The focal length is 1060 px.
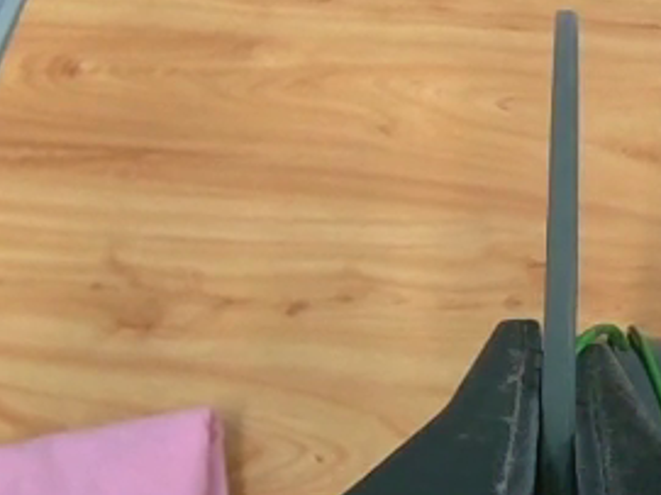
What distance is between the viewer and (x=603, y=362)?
0.128 meters

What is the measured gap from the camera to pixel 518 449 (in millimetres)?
99

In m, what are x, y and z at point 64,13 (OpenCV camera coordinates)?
(-0.133, -0.121, 0.583)

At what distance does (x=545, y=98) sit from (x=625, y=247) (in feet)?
0.297

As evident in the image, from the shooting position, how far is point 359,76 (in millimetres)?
534

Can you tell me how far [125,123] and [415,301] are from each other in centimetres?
17.5

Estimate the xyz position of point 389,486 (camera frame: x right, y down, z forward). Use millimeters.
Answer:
(5, 21, 92)

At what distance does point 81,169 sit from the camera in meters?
0.538

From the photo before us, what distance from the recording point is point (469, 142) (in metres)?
0.506

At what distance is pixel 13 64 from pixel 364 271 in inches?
8.57

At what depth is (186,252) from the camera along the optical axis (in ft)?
1.663

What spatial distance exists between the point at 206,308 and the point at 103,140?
0.108 m

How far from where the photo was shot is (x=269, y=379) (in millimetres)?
471

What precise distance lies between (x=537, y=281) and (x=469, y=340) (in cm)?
4.1

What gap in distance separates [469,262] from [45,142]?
217 mm

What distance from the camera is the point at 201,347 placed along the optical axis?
484mm

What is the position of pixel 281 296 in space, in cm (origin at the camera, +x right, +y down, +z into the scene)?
(-1.9, 2.2, 48.8)

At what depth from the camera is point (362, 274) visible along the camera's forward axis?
485 mm
